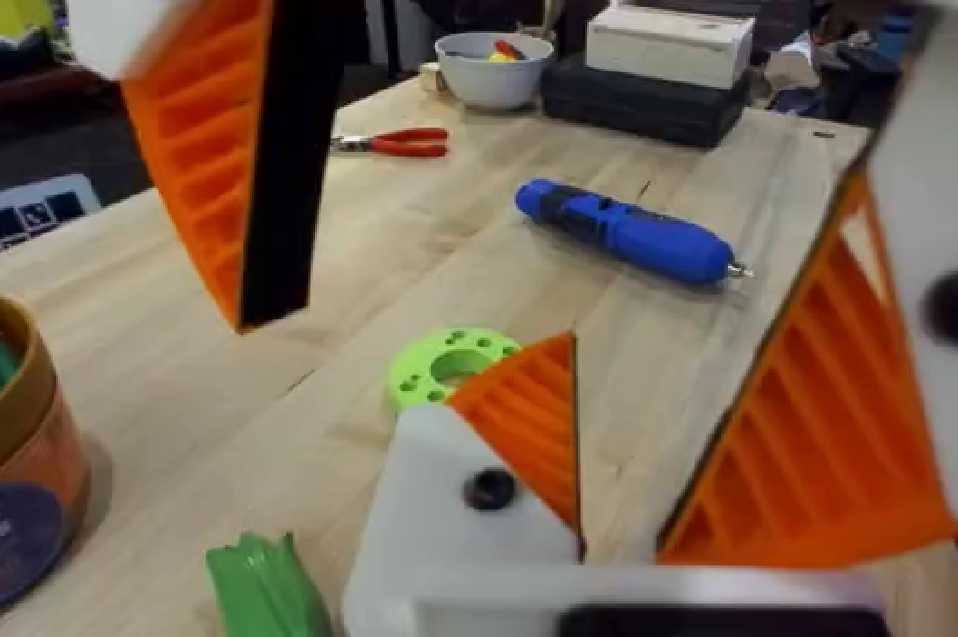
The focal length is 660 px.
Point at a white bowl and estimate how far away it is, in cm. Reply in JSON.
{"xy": [495, 67], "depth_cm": 79.7}
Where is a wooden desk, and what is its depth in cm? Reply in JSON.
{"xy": [160, 310], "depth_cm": 47.7}
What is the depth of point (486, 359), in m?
0.421
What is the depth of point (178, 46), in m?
0.144
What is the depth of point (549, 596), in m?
0.098
